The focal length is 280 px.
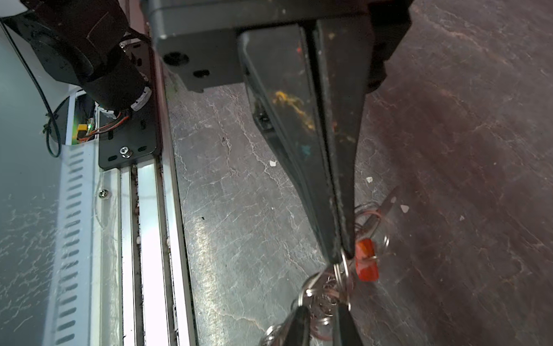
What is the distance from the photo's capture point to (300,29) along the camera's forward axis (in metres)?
0.093

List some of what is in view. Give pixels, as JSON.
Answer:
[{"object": "red key", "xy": [368, 262]}]

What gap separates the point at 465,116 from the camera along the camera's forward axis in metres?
0.321

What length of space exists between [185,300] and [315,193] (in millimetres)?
246

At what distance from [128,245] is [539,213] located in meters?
0.438

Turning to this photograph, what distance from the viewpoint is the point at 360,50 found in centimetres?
9.4

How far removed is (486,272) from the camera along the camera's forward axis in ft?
0.820

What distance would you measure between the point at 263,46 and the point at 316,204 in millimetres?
53

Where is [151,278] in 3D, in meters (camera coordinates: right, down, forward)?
(-0.123, 0.099, 0.310)

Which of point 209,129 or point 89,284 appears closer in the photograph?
point 89,284

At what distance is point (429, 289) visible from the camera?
25.5 centimetres

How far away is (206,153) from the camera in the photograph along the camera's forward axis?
0.362 metres

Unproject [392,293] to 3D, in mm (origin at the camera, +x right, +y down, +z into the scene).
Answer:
(111, 107, 259)

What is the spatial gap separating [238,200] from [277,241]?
64 millimetres

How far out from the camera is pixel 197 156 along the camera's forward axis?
14.29 inches

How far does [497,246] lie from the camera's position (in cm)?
25.7

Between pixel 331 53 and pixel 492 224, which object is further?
pixel 492 224

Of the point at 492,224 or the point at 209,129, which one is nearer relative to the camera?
the point at 492,224
